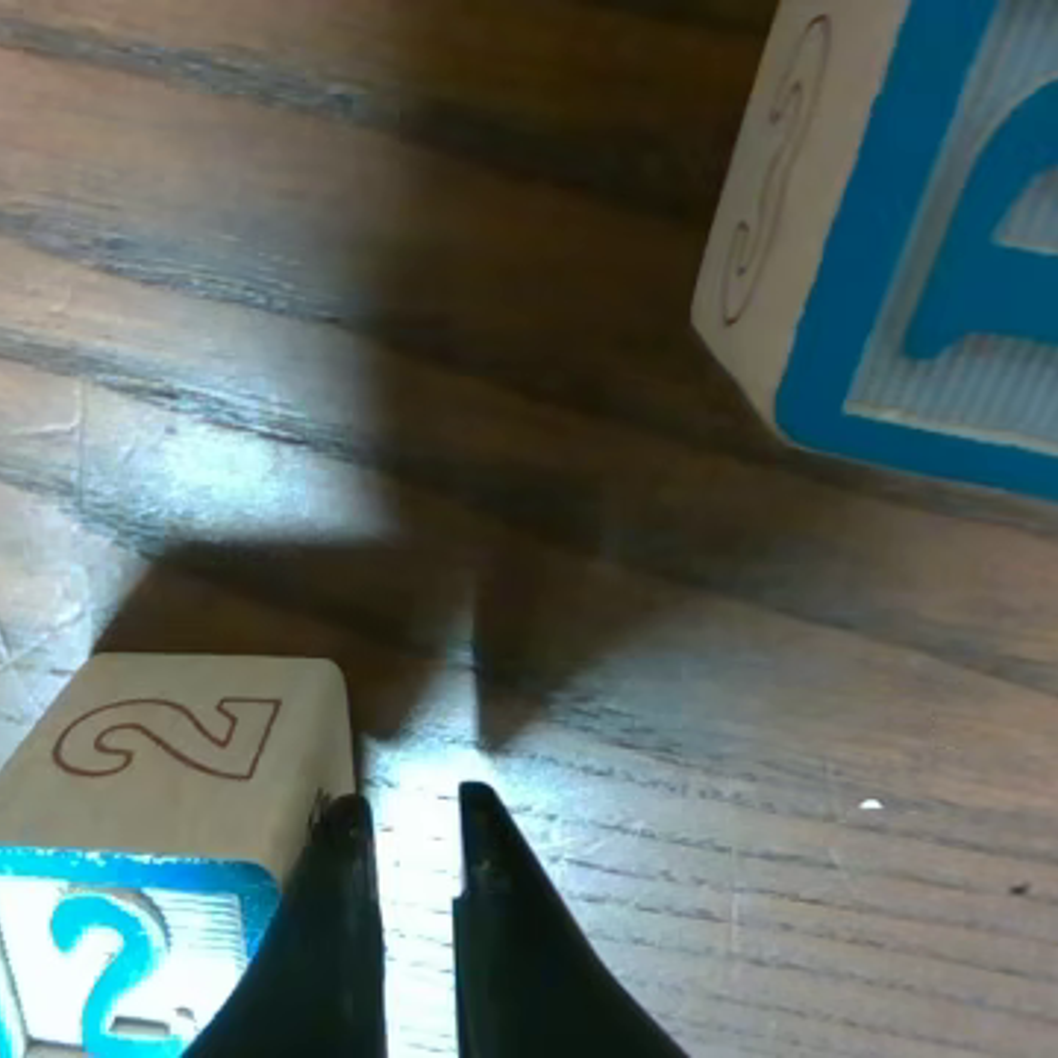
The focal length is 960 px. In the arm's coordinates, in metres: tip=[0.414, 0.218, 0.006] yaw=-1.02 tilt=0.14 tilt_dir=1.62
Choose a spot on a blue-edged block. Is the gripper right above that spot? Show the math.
Blue-edged block: at (127, 839)
Where the gripper would land: (404, 794)
Error right in the image: about -0.020 m
Error up in the image: about 0.015 m (as if seen from straight overhead; perspective puts the point's pixel below the landing spot)
Image right, in the arm's axes = (cos(yaw), sin(yaw)) = (cos(-1.02), sin(-1.02)) = (0.523, -0.852)
Image up, in the arm's axes = (-sin(yaw), cos(yaw)) = (0.852, 0.523)
Move = error right * image right + error up * image up = -0.020 * (0.523, -0.852) + 0.015 * (0.852, 0.523) = (0.002, 0.025) m
Goal = tip + move = (0.414, 0.218) + (0.002, 0.025) = (0.416, 0.243) m
Length of the move = sqrt(0.002^2 + 0.025^2) = 0.025 m
Lined up (within 0.02 m)? 0.025 >= 0.02, so no
